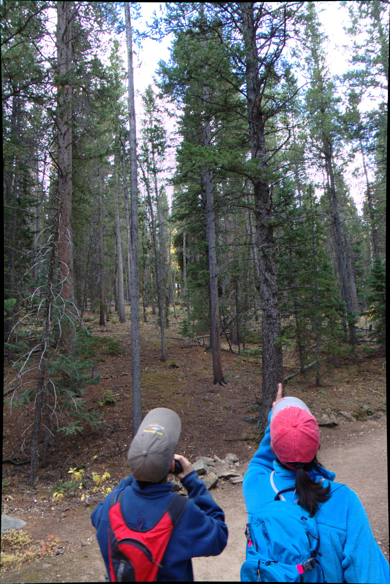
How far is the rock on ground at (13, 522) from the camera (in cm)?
483.2
